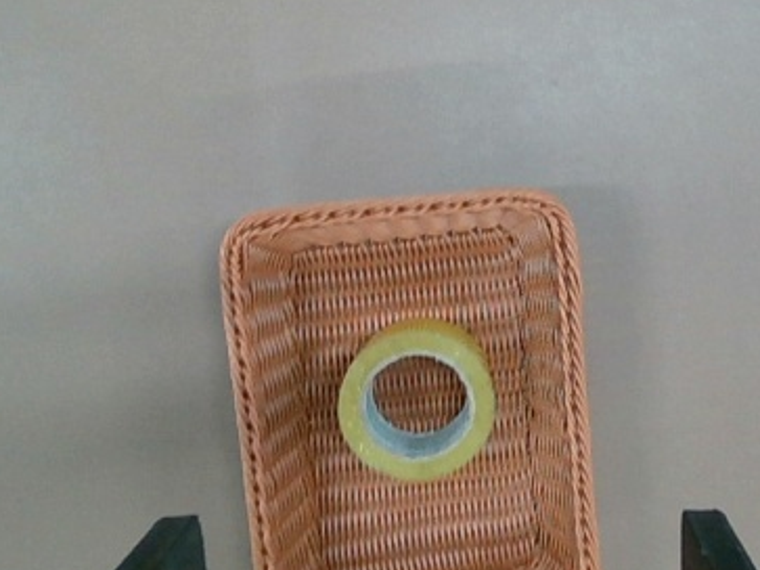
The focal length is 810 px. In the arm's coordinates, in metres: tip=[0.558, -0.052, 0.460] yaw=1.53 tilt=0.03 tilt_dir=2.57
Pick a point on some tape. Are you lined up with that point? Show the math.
Tape: pixel (392, 449)
Where the gripper would land: (468, 256)
Offset right in the picture ≈ -0.057 m
Offset up in the picture ≈ -0.133 m
Picture right, in the arm's axes = (cos(yaw), sin(yaw)) = (cos(1.53), sin(1.53)) = (0.041, 0.999)
Picture up, in the arm's axes = (-sin(yaw), cos(yaw)) = (-0.999, 0.041)
Move = offset right * picture right + offset up * picture up = -0.057 * (0.041, 0.999) + (-0.133) * (-0.999, 0.041) = (0.131, -0.062) m
Target = tip + move = (0.558, -0.052) + (0.131, -0.062) = (0.689, -0.114) m
Distance to move = sqrt(0.131^2 + (-0.062)^2) = 0.145 m
Lined up (within 0.02 m)? 0.145 >= 0.02, so no
